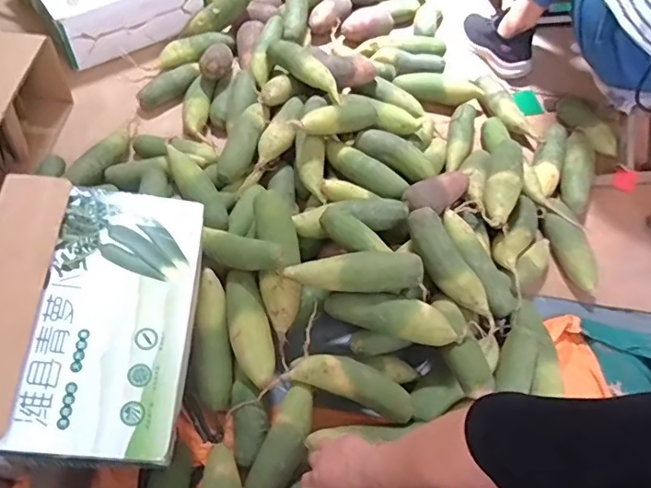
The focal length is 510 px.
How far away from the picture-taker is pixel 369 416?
0.78 metres

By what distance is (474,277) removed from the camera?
866mm

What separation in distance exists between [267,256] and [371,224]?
0.20 metres

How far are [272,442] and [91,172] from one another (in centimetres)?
62.7

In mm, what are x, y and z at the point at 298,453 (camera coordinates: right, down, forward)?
(-39, 297, 718)

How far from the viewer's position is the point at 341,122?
97.1 centimetres

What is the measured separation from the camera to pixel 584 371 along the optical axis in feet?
2.98

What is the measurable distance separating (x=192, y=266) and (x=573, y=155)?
830 mm

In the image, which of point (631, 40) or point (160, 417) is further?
point (631, 40)

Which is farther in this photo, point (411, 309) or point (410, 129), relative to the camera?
point (410, 129)

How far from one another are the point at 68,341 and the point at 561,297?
34.41 inches

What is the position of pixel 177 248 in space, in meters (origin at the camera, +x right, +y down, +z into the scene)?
(-0.206, 0.006, 0.696)

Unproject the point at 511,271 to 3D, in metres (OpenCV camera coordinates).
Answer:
(0.325, 0.049, 0.936)

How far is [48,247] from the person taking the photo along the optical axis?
657 millimetres

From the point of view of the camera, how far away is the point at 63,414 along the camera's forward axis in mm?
570

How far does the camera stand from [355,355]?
0.82 metres

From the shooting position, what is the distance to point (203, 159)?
3.269ft

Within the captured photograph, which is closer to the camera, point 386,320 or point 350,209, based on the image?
point 386,320

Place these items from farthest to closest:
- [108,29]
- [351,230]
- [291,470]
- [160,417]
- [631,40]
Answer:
[108,29] > [631,40] > [351,230] > [291,470] > [160,417]

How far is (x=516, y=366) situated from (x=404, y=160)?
1.383ft

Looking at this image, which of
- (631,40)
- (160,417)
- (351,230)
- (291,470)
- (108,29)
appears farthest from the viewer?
(108,29)

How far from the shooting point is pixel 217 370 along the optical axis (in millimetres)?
785

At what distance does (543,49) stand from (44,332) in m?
1.41
